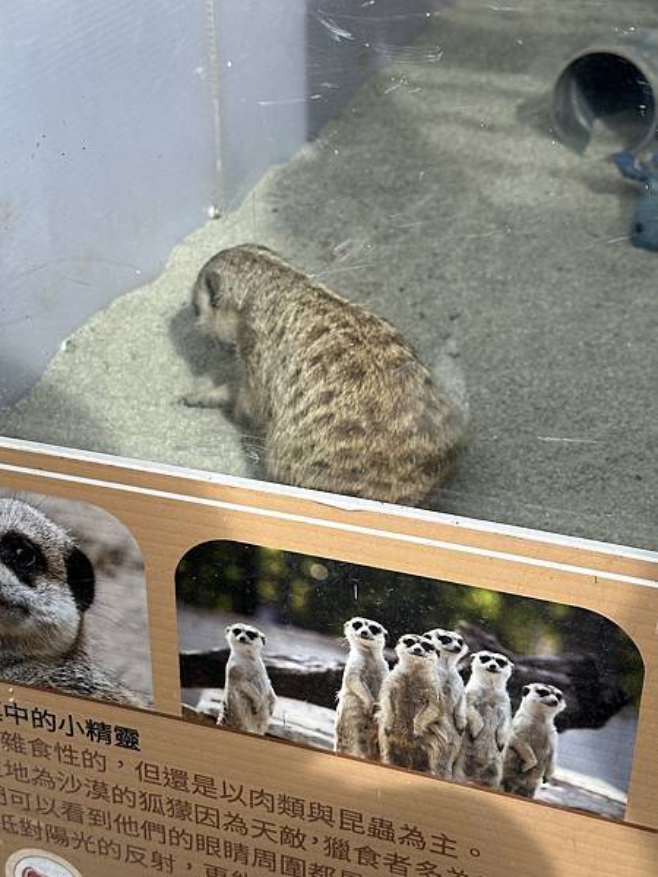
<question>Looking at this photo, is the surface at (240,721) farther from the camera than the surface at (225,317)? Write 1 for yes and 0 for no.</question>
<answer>0</answer>
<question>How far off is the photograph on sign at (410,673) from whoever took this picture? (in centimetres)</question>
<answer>78 centimeters.</answer>
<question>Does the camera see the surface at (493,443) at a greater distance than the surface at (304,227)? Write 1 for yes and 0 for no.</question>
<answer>0</answer>
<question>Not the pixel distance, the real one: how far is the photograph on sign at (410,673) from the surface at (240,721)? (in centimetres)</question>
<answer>9 centimeters.</answer>
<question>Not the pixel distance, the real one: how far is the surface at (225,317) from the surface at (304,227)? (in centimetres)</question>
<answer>10 centimeters.</answer>
